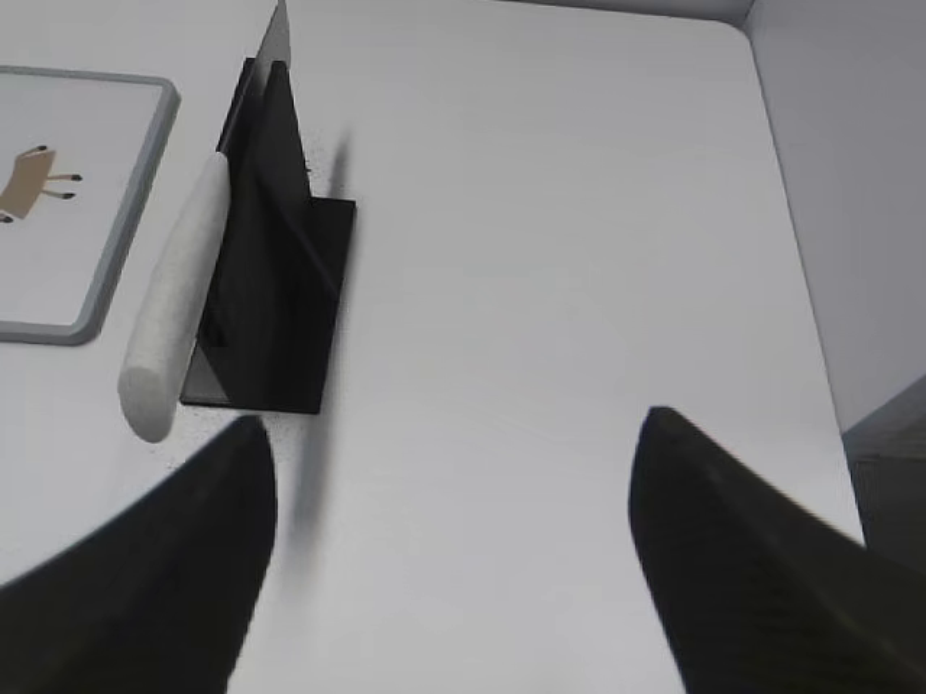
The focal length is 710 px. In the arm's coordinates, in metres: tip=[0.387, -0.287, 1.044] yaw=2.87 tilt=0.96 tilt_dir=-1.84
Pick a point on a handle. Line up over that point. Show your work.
Handle: pixel (159, 350)
Spot straight below the gripper: (453, 645)
Gap right in the image ≈ -0.106 m
Gap up in the image ≈ 0.084 m
Image right, in the arm's axes = (cos(yaw), sin(yaw)) = (cos(2.87), sin(2.87)) = (-0.963, 0.268)
Image up, in the arm's axes = (-sin(yaw), cos(yaw)) = (-0.268, -0.963)
Move = gap right × image right + gap up × image up = -0.106 × (-0.963, 0.268) + 0.084 × (-0.268, -0.963) = (0.080, -0.109) m
New position = tip + move = (0.387, -0.287) + (0.080, -0.109) = (0.467, -0.396) m
Length of the move = √(0.080² + (-0.109)²) = 0.135 m
Lined up to begin with (within 0.02 m)? 0.135 ≥ 0.02, so no
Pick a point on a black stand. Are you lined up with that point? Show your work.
Black stand: pixel (265, 339)
Spot straight below the gripper: (453, 645)
Gap right in the image ≈ -0.100 m
Gap up in the image ≈ 0.148 m
Image right, in the arm's axes = (cos(yaw), sin(yaw)) = (cos(2.87), sin(2.87)) = (-0.963, 0.268)
Image up, in the arm's axes = (-sin(yaw), cos(yaw)) = (-0.268, -0.963)
Move = gap right × image right + gap up × image up = -0.100 × (-0.963, 0.268) + 0.148 × (-0.268, -0.963) = (0.057, -0.169) m
New position = tip + move = (0.387, -0.287) + (0.057, -0.169) = (0.444, -0.456) m
Length of the move = √(0.057² + (-0.169)²) = 0.178 m
Lined up (within 0.02 m)? 0.178 ≥ 0.02, so no
